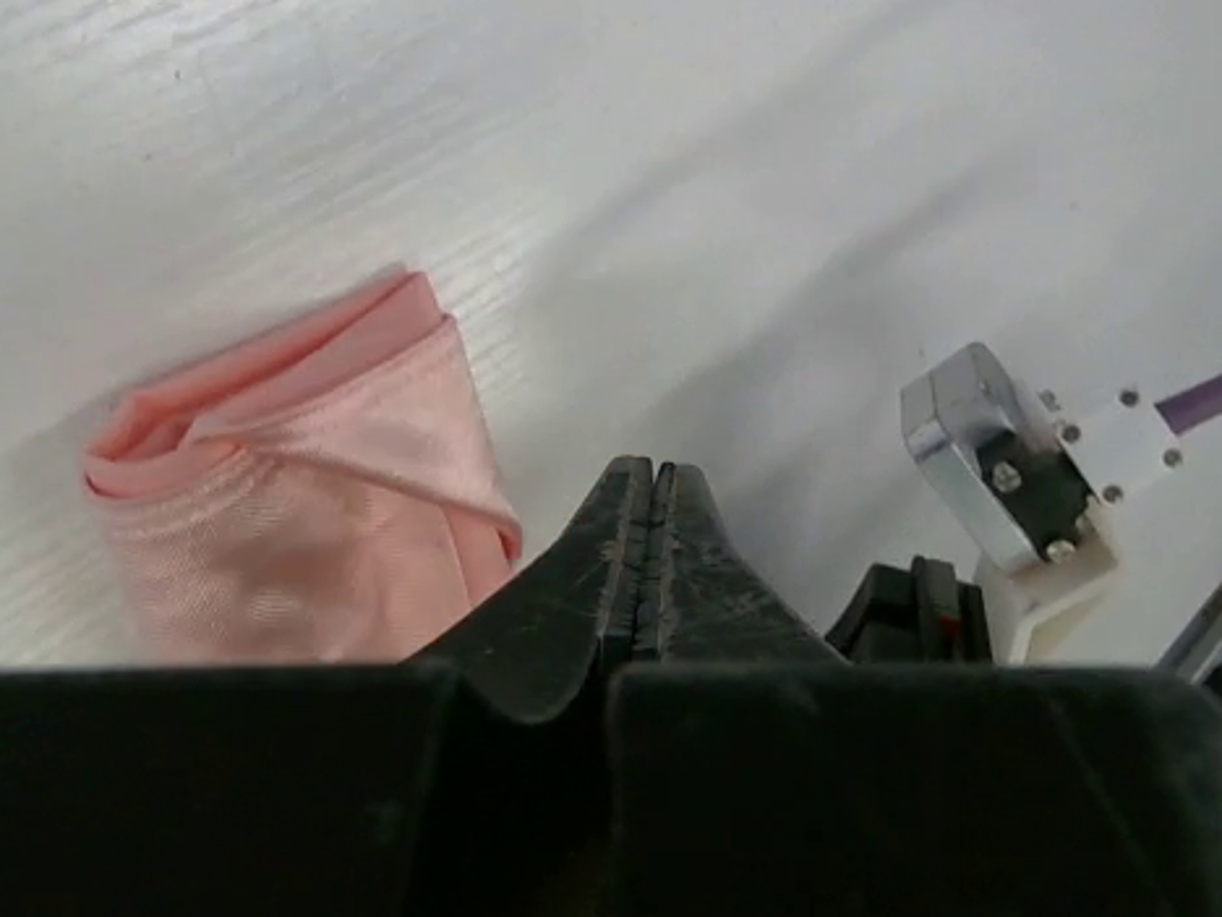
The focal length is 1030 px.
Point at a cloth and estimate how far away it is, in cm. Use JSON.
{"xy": [298, 495], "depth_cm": 20.4}
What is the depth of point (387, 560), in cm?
22.9
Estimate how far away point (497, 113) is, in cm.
23.1
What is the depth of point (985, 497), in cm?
20.9
